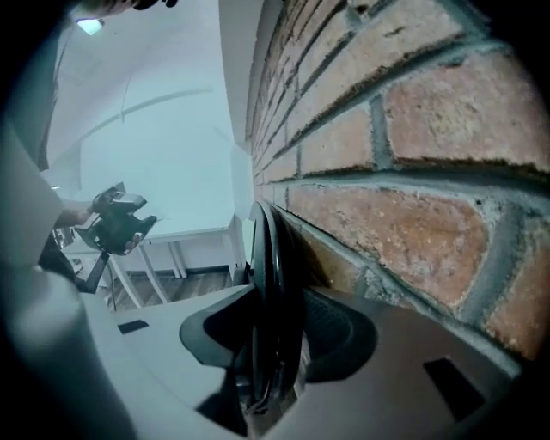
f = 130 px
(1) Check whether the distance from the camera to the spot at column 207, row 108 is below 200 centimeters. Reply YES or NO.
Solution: YES.
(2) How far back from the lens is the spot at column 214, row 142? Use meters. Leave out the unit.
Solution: 1.071
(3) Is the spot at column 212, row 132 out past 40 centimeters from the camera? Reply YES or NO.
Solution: YES.
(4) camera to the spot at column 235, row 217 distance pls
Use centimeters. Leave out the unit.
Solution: 120.8
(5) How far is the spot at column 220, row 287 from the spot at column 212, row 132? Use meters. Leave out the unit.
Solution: 1.573
